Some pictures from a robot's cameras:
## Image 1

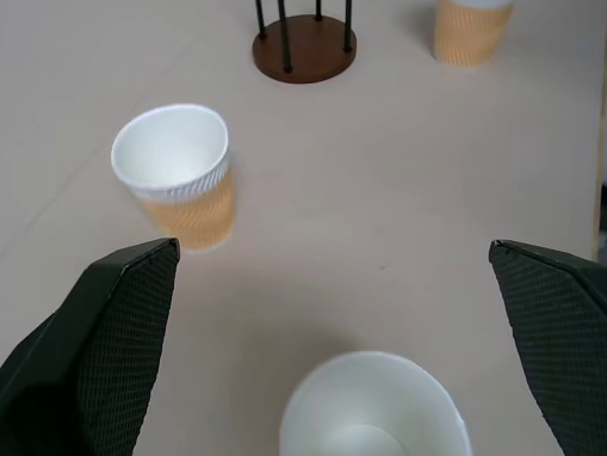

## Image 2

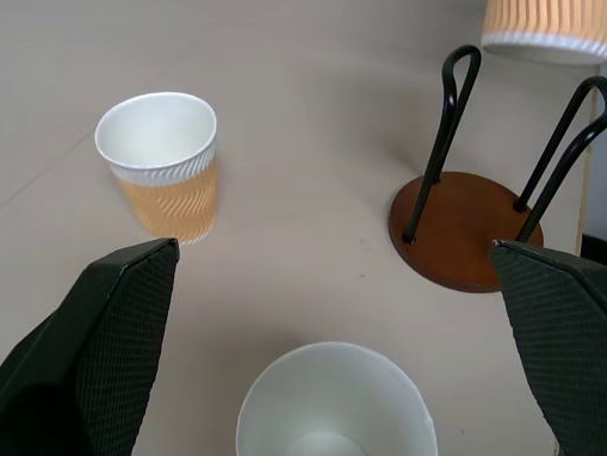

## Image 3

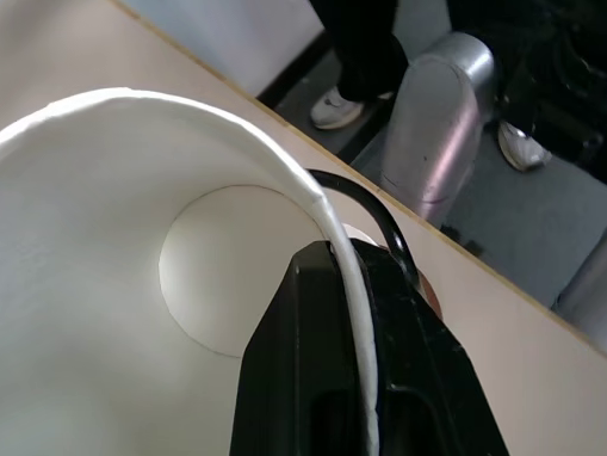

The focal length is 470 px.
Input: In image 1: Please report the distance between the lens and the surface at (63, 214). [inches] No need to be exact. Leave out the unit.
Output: 15
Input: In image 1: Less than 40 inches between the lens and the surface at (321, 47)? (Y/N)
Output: Y
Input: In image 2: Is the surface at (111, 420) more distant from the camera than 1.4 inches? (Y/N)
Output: Y
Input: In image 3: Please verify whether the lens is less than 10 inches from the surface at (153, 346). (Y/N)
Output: Y
